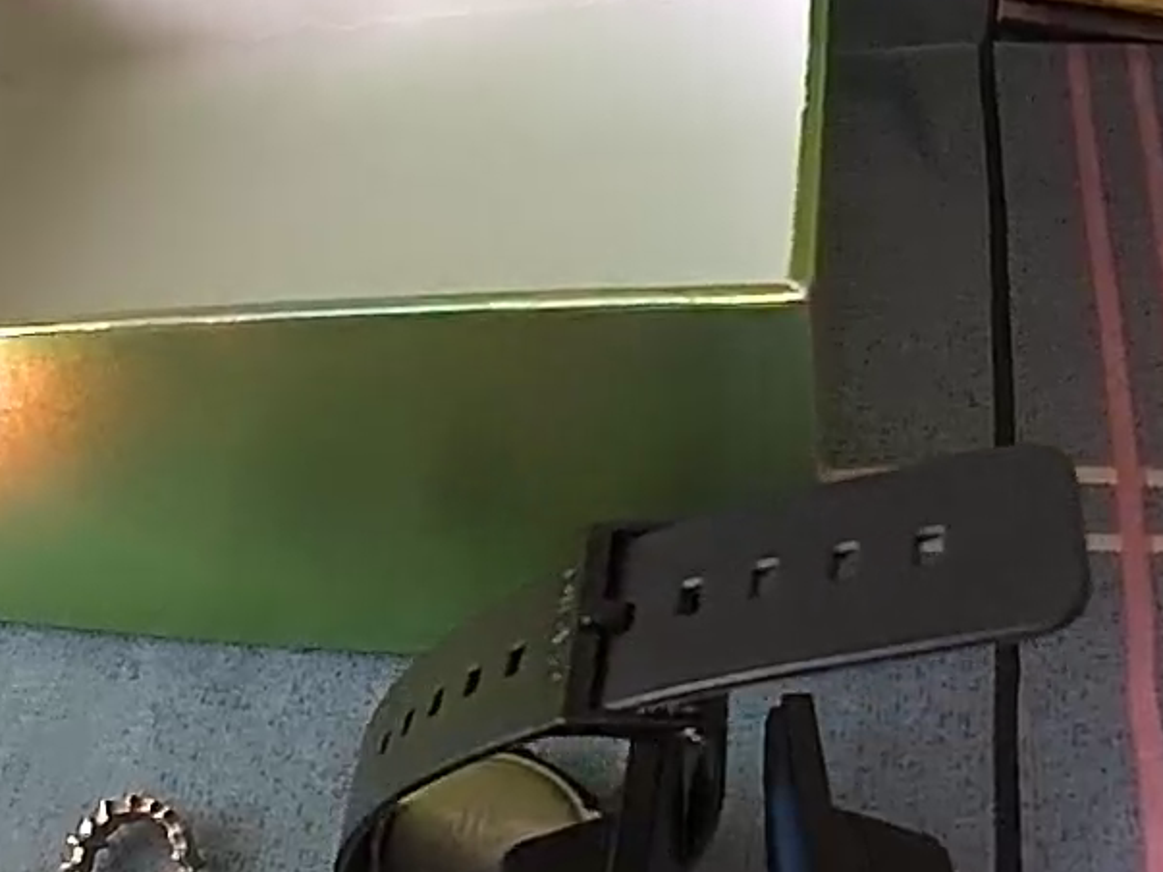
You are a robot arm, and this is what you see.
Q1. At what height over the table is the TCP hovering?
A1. 3.1 centimeters.

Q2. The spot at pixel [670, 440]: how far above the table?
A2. 5.2 centimeters.

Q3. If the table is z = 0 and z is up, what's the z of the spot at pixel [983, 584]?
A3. 7.5 centimeters.

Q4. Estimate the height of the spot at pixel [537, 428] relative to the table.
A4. 5.5 centimeters.

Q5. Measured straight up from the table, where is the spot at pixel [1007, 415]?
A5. 0.0 centimeters.

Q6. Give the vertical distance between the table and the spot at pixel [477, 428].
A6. 5.5 centimeters.

